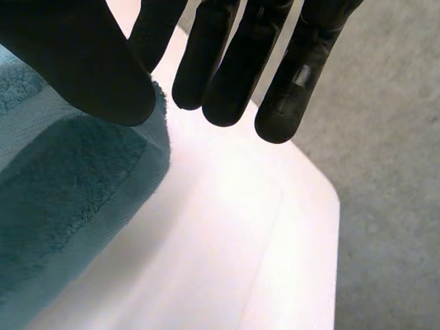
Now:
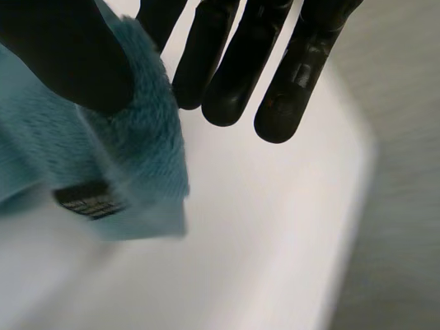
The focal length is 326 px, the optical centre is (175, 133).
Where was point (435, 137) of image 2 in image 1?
[377, 180]
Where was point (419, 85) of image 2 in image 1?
[349, 137]
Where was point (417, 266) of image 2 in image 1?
[403, 306]
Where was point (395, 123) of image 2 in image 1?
[340, 173]
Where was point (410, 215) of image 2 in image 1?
[380, 256]
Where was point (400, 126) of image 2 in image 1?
[345, 175]
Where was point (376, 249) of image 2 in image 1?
[361, 297]
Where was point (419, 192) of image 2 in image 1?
[380, 232]
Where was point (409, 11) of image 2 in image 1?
[322, 78]
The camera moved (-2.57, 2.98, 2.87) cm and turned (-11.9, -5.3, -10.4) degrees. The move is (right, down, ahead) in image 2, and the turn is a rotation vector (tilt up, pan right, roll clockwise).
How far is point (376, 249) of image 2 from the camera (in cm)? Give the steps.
In image 1: (361, 297)
Lens distortion: small
With the camera's turn undone = (361, 297) rotated by (11.9, 5.3, 10.4) degrees = (358, 257)
Parallax in x = 358 - 376 = -18 px
Pixels from centre = 358 - 175 = 183 px
Depth = (focal length * move right - pixels from centre * move ahead) / parallax = (326 * (-2.57) - 183 * 2.87) / (-18) = (-837.82 - 525.21) / (-18) = -1363.03 / (-18) = 75.7 cm
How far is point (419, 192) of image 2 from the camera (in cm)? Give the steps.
In image 1: (380, 232)
Lens distortion: small
With the camera's turn undone = (380, 232) rotated by (11.9, 5.3, 10.4) degrees = (396, 203)
Parallax in x = 396 - 419 = -23 px
Pixels from centre = 396 - 175 = 221 px
Depth = (focal length * move right - pixels from centre * move ahead) / parallax = (326 * (-2.57) - 221 * 2.87) / (-23) = (-837.82 - 634.27) / (-23) = -1472.09 / (-23) = 64.0 cm
